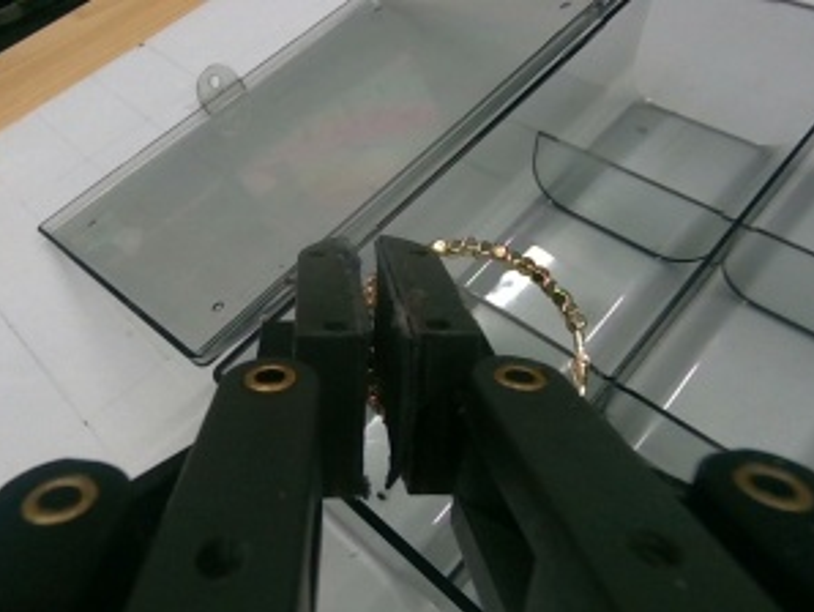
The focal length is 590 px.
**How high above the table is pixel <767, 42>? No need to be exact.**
It's 34 millimetres up.

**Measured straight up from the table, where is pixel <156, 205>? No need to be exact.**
Its height is 0 millimetres.

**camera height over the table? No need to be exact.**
The camera is at 151 millimetres.

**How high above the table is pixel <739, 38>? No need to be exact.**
Its height is 33 millimetres.

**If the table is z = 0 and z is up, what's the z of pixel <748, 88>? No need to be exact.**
It's 18 millimetres up.

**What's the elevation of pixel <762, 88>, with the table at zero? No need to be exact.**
It's 19 millimetres up.

